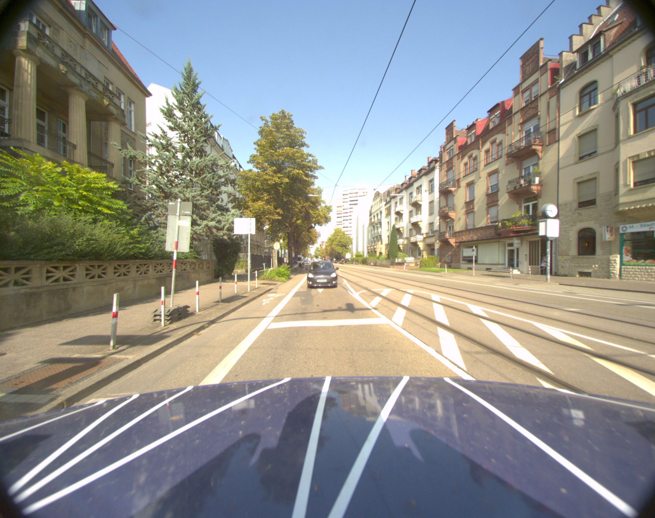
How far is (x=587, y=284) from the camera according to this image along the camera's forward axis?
13797 millimetres

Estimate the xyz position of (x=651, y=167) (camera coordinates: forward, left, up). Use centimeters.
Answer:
(1280, -1798, 524)

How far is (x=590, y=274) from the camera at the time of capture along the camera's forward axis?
53.3 ft

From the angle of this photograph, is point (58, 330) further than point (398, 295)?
No

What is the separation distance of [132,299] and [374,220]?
208 feet

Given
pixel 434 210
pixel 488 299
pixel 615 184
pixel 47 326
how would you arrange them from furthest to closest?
pixel 434 210, pixel 615 184, pixel 488 299, pixel 47 326

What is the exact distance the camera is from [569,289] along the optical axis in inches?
518

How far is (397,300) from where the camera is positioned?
29.0 feet

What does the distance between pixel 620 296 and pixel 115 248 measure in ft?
69.1

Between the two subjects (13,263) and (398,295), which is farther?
(398,295)

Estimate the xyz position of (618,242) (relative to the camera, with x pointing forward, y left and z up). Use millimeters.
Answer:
(14751, -18615, 1186)

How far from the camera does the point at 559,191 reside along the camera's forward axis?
60.3 ft

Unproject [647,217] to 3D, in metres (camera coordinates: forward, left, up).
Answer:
(13.39, -18.53, 2.54)

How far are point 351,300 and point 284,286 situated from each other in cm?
690

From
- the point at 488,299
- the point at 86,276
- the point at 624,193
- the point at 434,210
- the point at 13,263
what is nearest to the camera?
the point at 13,263

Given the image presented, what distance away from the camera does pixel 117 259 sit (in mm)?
7122

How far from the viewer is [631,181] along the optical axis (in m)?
13.5

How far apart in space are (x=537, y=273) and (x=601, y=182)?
26.1ft

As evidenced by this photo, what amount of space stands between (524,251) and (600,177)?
24.0ft

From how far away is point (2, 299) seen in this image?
14.9ft

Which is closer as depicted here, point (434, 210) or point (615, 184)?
point (615, 184)

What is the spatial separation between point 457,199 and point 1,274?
36.3m

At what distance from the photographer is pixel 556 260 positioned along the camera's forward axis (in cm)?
1848
